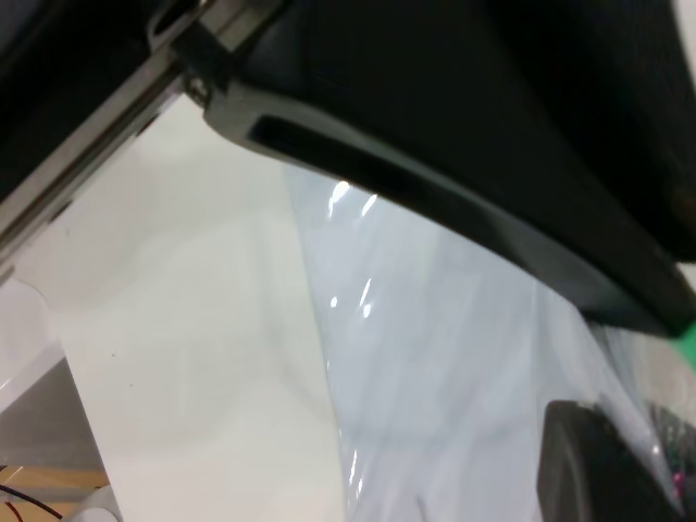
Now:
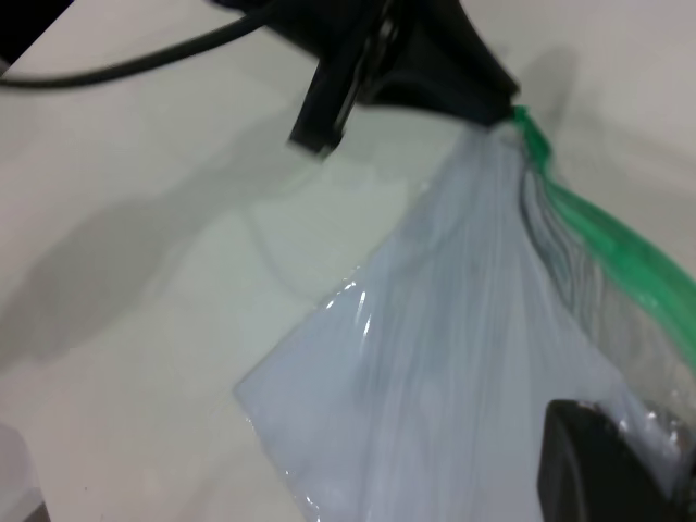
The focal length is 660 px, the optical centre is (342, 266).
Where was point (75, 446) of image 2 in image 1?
[100, 315]
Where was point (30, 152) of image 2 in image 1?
out of view
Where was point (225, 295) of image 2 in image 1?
[264, 163]
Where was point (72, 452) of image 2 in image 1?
[96, 321]
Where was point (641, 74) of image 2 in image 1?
out of view
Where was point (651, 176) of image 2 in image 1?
out of view
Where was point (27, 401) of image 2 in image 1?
[46, 265]
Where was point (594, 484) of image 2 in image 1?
on the gripper
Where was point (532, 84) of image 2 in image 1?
out of view
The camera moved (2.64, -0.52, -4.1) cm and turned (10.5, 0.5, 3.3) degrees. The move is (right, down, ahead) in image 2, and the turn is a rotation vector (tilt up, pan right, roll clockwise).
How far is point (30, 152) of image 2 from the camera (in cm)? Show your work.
Match in image 1: out of view, so can't triangulate
Depth ≈ 63.0 cm
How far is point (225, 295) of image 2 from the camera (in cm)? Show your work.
Match in image 1: (264, 163)
Lens distortion: small
With the camera's turn undone = (264, 163) rotated by (-10.5, -0.5, -3.3) degrees = (257, 289)
Parallax in x = 257 - 225 = 32 px
Pixels from centre = 257 - 342 = -85 px
Depth = (focal length × move right - pixels from centre × move ahead) / parallax = (660 × 2.64 - (-85) × (-4.1)) / 32 = (1742.4 - 348.5) / 32 = 1393.9 / 32 = 43.6 cm
